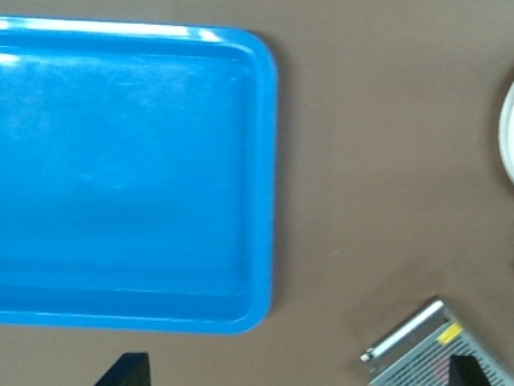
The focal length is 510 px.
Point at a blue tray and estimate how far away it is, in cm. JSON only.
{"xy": [93, 158], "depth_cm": 44.1}
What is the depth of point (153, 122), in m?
0.43
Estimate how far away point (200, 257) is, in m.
0.47
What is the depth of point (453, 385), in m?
0.14
